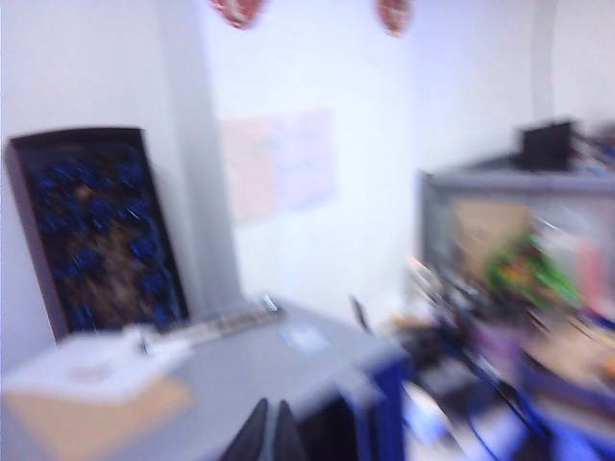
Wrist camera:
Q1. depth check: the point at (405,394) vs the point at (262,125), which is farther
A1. the point at (262,125)

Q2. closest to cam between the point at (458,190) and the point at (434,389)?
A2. the point at (434,389)

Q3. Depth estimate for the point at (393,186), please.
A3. 1.189 m

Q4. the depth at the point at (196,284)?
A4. 1.040 m

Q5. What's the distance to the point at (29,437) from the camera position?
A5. 0.464 m

